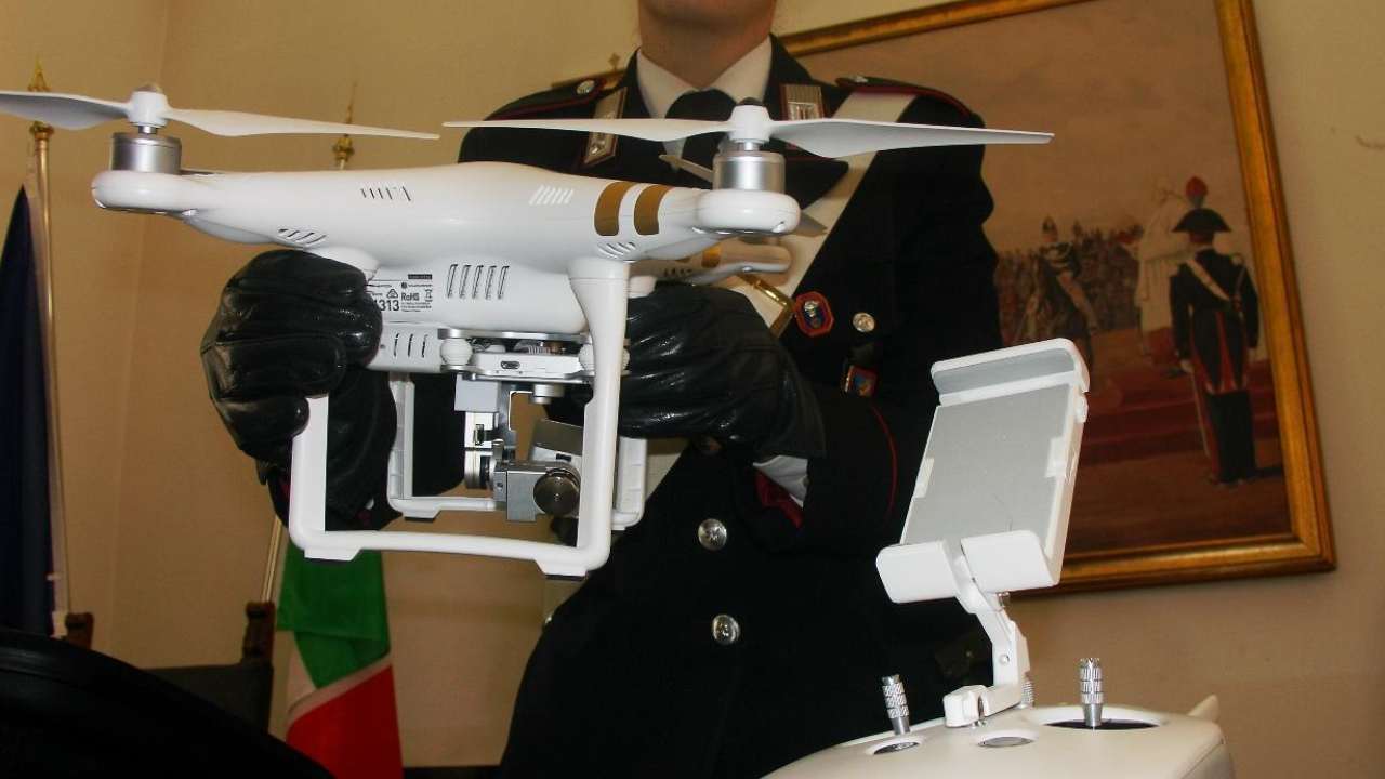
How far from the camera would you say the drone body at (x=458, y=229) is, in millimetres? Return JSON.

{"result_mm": 877}

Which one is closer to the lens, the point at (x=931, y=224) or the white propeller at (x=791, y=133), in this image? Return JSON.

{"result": "white propeller at (x=791, y=133)"}

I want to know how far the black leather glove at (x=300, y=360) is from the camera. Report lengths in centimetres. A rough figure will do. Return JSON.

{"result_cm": 88}

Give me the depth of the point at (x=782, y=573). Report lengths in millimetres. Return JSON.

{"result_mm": 1018}

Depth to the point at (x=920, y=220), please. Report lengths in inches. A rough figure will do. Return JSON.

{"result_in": 42}

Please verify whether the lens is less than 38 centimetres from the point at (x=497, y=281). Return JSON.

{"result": false}

